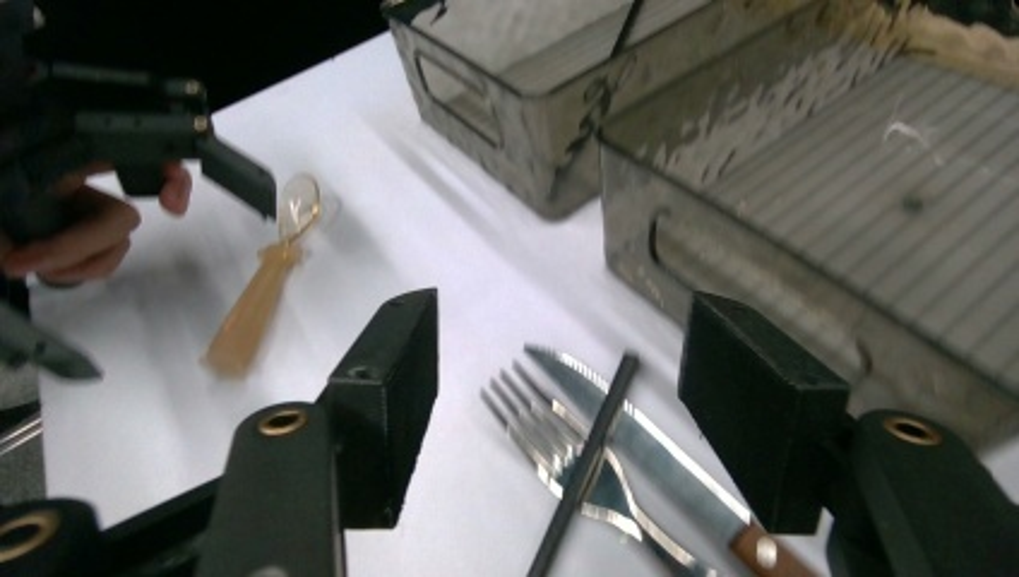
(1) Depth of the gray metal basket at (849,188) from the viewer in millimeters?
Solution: 256mm
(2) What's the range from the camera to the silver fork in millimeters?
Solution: 211mm
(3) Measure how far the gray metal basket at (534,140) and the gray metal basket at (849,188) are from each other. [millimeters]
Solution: 159mm
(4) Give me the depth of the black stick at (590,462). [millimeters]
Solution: 194mm
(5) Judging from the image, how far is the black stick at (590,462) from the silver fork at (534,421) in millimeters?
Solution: 28mm
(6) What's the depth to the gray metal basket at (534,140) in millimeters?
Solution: 236mm
